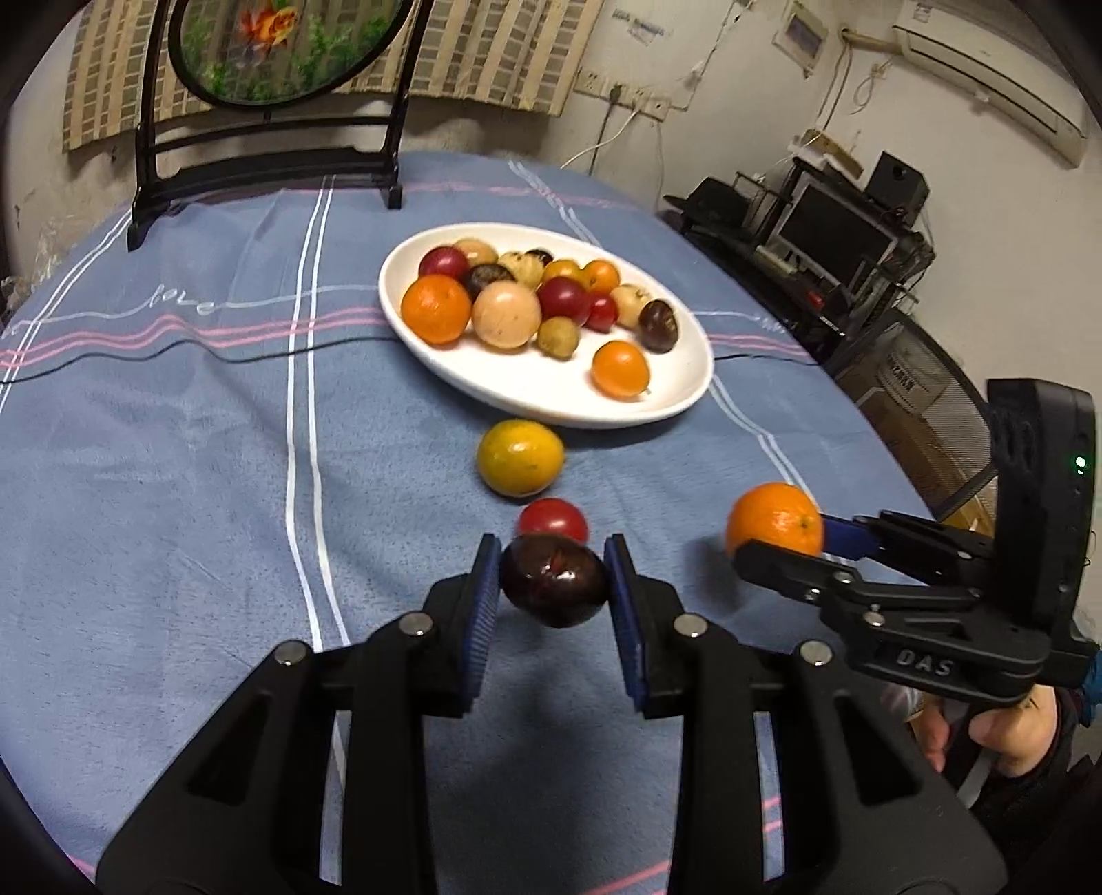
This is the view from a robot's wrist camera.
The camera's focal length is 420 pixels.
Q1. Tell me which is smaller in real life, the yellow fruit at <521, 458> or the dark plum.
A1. the dark plum

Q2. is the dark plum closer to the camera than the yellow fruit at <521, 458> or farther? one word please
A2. closer

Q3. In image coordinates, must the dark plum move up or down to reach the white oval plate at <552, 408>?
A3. up

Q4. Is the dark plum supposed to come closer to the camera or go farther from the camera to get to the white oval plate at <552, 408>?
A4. farther

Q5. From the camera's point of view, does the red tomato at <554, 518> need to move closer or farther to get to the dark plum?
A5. closer

